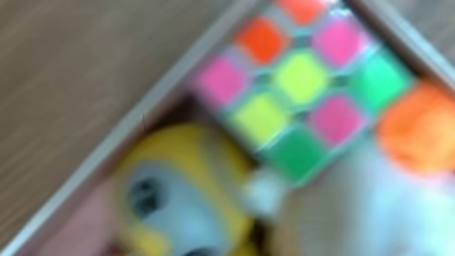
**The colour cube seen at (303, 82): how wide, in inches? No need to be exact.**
My estimate is 2 in.

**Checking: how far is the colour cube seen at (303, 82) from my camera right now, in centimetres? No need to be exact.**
Approximately 20 cm.

